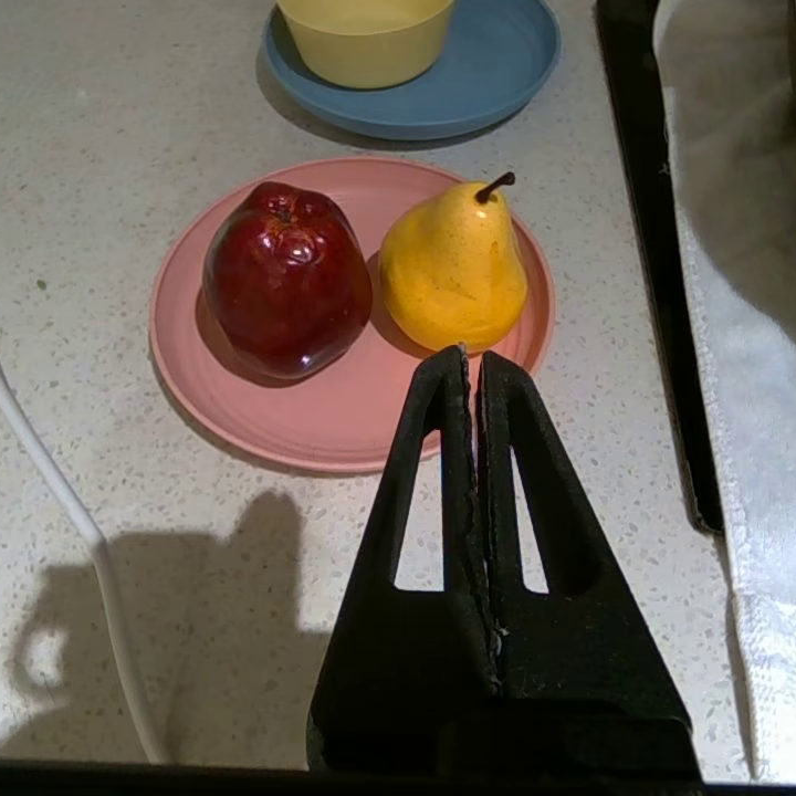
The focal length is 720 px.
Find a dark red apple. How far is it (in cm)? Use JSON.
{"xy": [285, 263], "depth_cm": 27.7}
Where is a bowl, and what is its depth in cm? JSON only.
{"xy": [369, 42], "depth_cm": 43.2}
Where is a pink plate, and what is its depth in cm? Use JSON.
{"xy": [315, 423], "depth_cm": 32.2}
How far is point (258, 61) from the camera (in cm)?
47.6
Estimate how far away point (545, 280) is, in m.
0.360
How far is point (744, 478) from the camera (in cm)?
31.8
